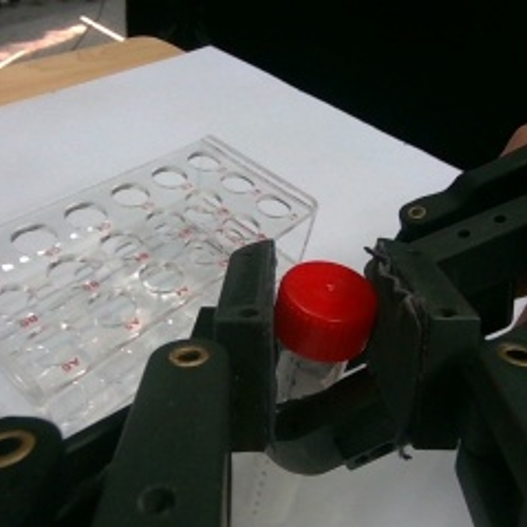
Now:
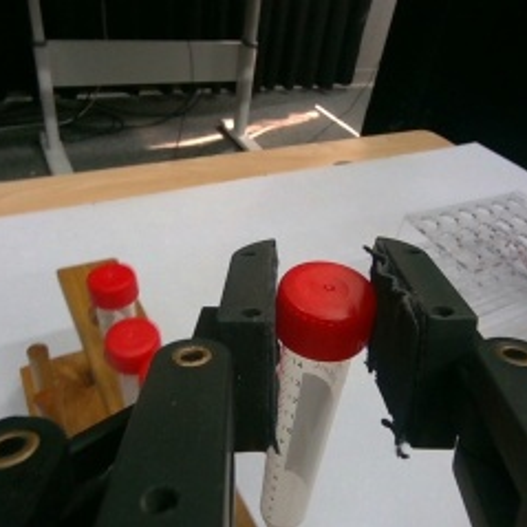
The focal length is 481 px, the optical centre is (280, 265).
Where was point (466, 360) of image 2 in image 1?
on the gripper
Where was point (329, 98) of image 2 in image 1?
[98, 5]
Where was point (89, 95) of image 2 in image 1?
out of view
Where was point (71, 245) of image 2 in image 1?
out of view
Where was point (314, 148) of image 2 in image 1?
out of view
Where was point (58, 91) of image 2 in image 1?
out of view
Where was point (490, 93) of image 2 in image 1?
out of view
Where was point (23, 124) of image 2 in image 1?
out of view
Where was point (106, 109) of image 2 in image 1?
out of view
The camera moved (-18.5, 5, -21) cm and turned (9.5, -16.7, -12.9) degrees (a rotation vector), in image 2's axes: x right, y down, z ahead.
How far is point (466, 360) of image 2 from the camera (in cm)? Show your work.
Same point in image 1: it moves with the camera, so can't triangulate
Depth by eye ≈ 7.2 cm
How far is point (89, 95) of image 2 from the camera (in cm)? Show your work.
Same point in image 1: out of view, so can't triangulate
Depth by eye ≈ 211.5 cm
